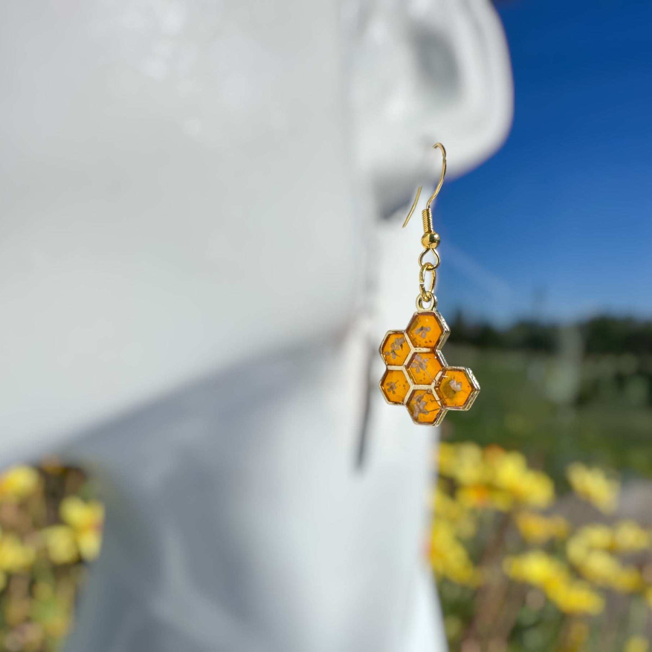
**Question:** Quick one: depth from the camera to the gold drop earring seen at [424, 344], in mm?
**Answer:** Roughly 192 mm.

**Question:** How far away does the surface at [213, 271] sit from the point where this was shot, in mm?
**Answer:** The depth is 253 mm.

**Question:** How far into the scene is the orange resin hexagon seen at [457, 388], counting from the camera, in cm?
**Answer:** The depth is 18.8 cm.

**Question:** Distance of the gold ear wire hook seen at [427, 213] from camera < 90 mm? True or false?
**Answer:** False

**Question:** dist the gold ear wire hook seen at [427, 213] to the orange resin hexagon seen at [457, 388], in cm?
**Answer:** I'd say 3.4 cm.

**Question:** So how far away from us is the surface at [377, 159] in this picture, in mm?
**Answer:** 292 mm, roughly.

